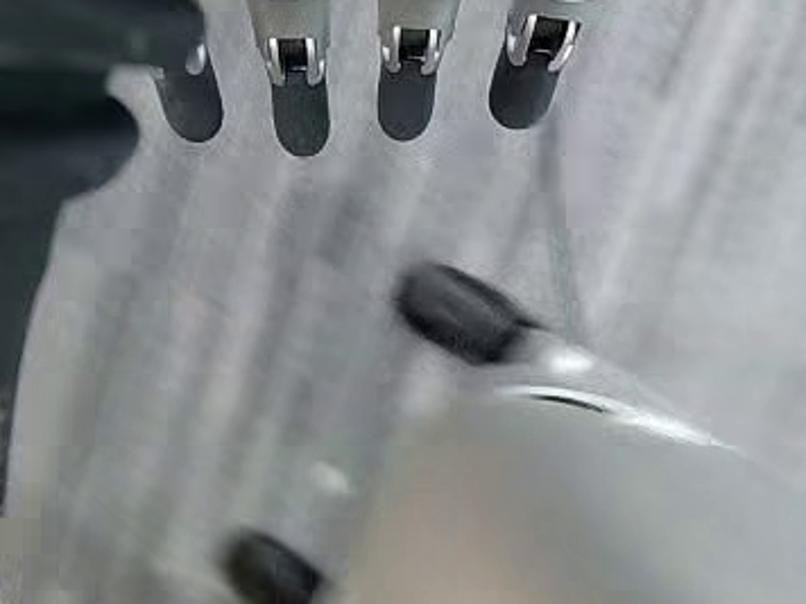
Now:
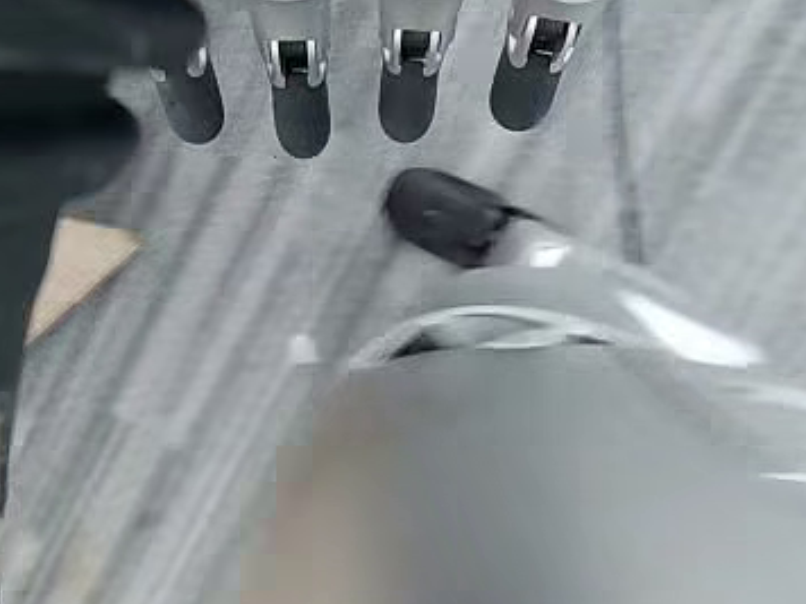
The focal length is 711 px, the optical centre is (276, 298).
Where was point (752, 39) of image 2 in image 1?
[707, 131]
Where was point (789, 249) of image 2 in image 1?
[776, 322]
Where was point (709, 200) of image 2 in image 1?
[694, 287]
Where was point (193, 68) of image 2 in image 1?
on the gripper
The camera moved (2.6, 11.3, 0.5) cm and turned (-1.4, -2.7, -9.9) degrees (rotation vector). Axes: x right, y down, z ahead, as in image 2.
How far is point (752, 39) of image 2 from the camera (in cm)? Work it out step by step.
Same point in image 1: (707, 131)
Lens distortion: small
With the camera's turn undone = (707, 131) rotated by (1.4, 2.7, 9.9) degrees = (781, 190)
Disparity in y = 190 - 39 = 151 px
Pixels from centre = 190 - 298 = -108 px
Depth = (focal length * move down - pixels from centre * move ahead) / disparity = (711 * 11.3 - (-108) * 0.5) / 151 = (8034.3 - (-54)) / 151 = 8088.3 / 151 = 53.6 cm
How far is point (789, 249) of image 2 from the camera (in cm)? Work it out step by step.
Same point in image 1: (776, 322)
Lens distortion: small
With the camera's turn undone = (776, 322) rotated by (1.4, 2.7, 9.9) degrees = (816, 397)
Disparity in y = 397 - 249 = 148 px
Pixels from centre = 397 - 298 = 99 px
Depth = (focal length * move down - pixels from centre * move ahead) / disparity = (711 * 11.3 - 99 * 0.5) / 148 = (8034.3 - 49.5) / 148 = 7984.8 / 148 = 54.0 cm
